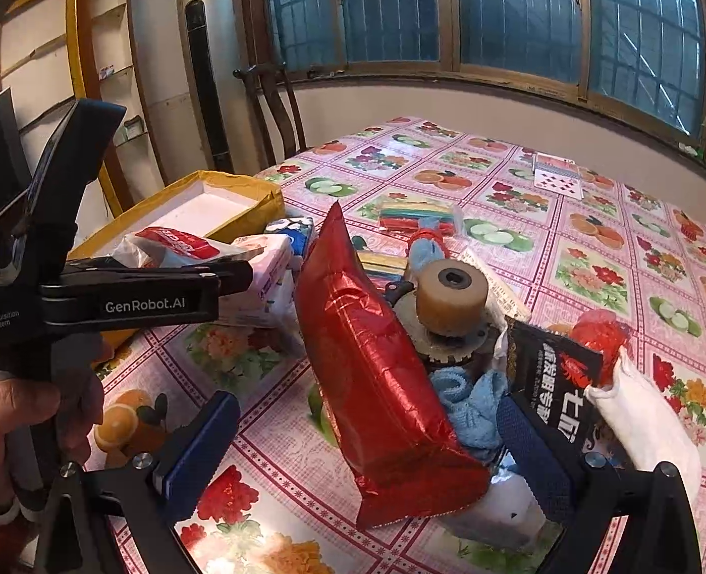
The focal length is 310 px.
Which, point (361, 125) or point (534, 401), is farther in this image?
point (361, 125)

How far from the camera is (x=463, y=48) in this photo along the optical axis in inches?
42.91

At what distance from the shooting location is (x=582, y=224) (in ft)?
1.079

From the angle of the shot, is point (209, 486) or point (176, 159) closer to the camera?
point (209, 486)

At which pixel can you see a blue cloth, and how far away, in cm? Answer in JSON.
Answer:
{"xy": [469, 405], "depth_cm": 13.8}

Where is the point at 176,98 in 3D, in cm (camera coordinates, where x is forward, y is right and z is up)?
(156.2, -119.6, 128.6)

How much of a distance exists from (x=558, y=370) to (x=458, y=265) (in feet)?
0.246

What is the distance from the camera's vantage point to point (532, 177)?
1.480 feet

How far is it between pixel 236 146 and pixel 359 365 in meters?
2.025

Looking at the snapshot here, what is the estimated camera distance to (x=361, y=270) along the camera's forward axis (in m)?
0.155

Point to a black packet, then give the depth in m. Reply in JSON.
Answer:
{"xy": [554, 380], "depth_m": 0.123}

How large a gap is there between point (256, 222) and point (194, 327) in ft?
0.428

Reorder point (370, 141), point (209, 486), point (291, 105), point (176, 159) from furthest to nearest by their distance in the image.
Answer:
1. point (176, 159)
2. point (291, 105)
3. point (370, 141)
4. point (209, 486)

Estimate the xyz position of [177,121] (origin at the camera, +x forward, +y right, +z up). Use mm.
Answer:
(1657, -1206, 1144)

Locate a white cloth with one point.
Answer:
(646, 420)

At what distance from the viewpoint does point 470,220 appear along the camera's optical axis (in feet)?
1.109

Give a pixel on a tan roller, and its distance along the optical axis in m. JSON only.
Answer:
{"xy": [452, 294], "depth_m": 0.129}

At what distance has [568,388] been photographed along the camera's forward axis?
120 mm

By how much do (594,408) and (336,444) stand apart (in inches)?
5.72

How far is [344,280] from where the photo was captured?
0.494ft

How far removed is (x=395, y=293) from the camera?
0.183 m
